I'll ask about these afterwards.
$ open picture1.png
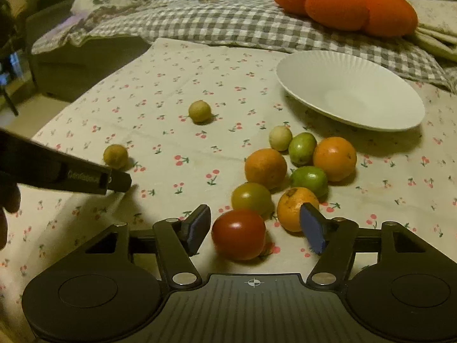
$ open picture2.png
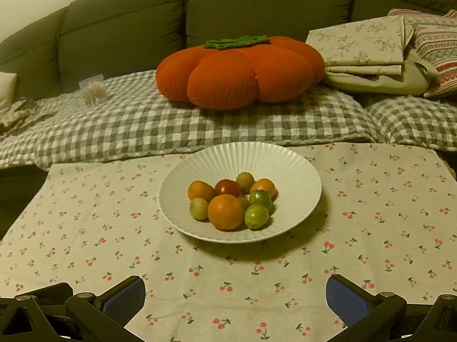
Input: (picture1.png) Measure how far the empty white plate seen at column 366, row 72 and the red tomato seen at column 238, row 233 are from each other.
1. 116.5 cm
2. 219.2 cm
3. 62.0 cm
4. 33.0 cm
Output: 4
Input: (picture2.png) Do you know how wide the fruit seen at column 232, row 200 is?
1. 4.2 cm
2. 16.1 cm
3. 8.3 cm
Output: 1
